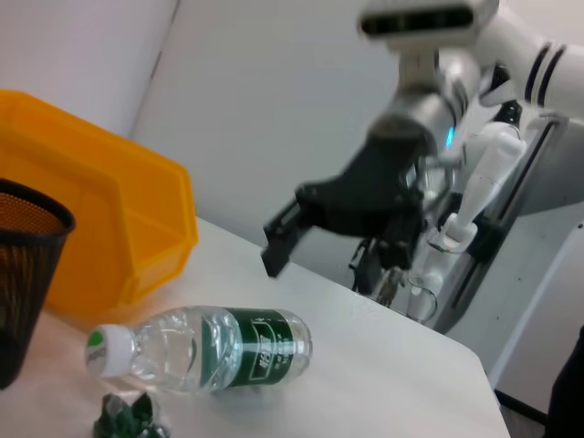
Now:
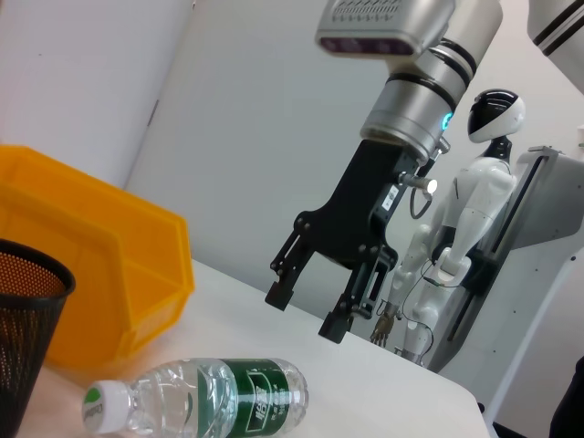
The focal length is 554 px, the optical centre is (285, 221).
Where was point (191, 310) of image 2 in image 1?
[195, 265]
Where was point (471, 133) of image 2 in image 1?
[482, 97]
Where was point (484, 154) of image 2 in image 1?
[493, 119]
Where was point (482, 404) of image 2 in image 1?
[484, 369]
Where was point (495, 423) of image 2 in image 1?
[496, 390]
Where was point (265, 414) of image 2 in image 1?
[269, 363]
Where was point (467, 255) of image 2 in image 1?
[474, 221]
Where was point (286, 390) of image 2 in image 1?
[291, 340]
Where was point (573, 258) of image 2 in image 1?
[580, 226]
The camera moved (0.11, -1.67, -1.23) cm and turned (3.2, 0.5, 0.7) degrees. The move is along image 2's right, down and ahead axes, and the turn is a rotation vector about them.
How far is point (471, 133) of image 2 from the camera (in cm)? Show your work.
In image 1: (482, 97)
Lens distortion: small
Without the rotation = (482, 97) rotated by (-3.2, -0.5, -0.7) degrees = (473, 127)
Parallax in y = 127 − 133 = -6 px, too small to triangulate
Depth ≈ 208.0 cm
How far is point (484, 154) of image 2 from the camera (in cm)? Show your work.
In image 1: (493, 119)
Lens distortion: small
Without the rotation = (493, 119) rotated by (-3.2, -0.5, -0.7) degrees = (485, 149)
Parallax in y = 149 − 154 = -5 px, too small to triangulate
Depth ≈ 210.3 cm
